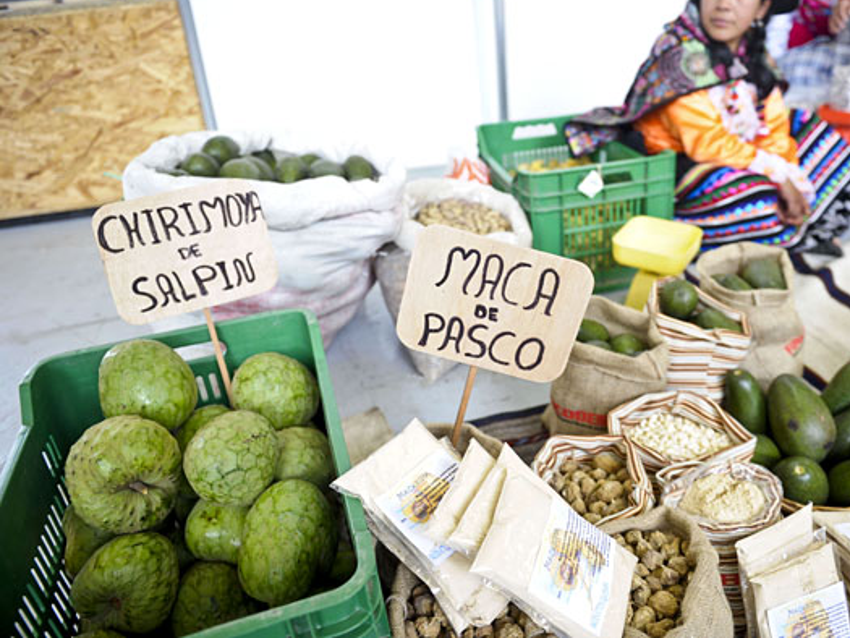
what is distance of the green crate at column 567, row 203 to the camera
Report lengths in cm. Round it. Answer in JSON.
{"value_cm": 171}
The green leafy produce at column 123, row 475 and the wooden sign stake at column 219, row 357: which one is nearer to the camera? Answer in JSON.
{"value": "green leafy produce"}
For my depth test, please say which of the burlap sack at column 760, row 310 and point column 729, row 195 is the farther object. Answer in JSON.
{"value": "point column 729, row 195"}
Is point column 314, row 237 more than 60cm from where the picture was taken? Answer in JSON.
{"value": true}
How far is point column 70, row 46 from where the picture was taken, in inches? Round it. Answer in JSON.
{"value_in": 88}
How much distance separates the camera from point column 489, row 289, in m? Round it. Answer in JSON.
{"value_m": 0.93}
